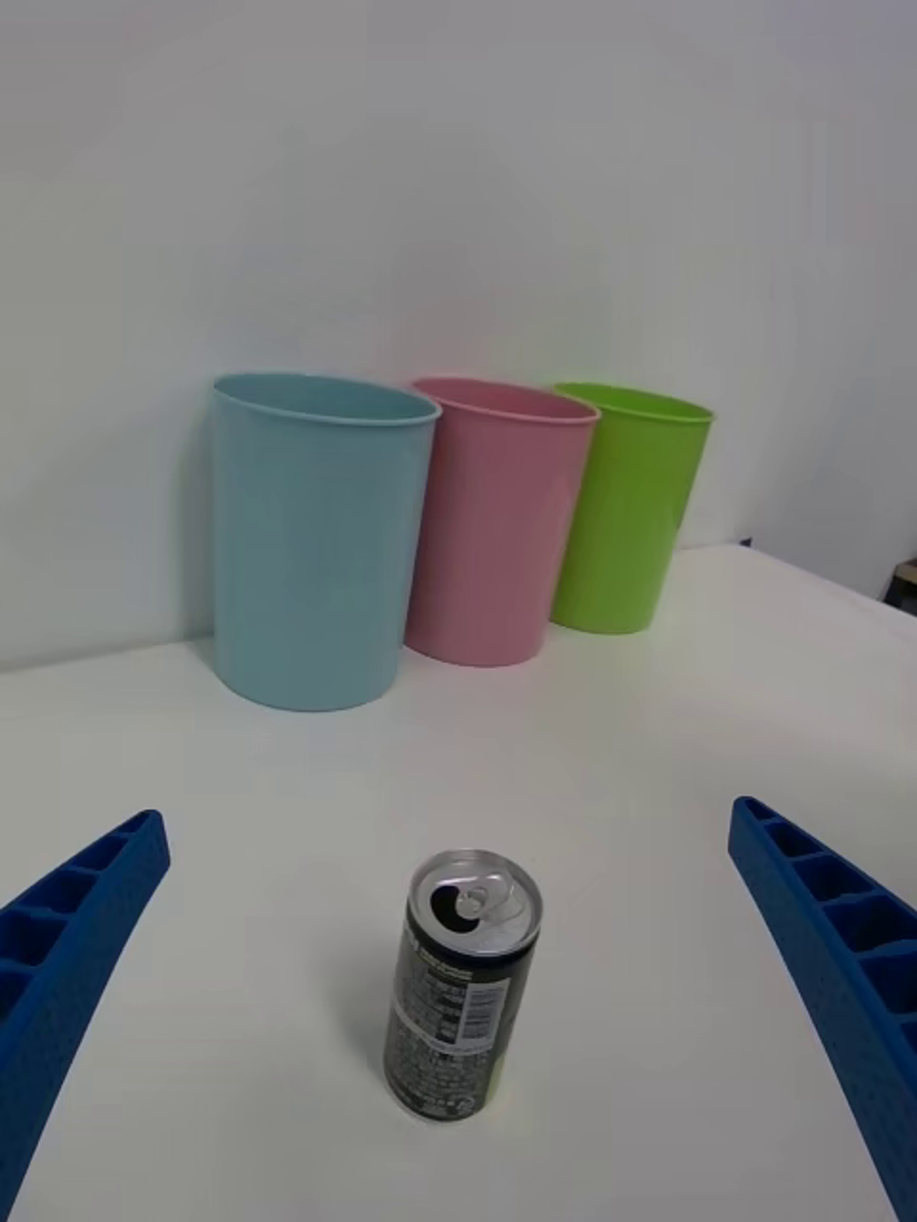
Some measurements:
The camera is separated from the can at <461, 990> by 27.4 centimetres.
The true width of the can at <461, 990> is 5.1 centimetres.
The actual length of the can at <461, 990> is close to 11.3 centimetres.
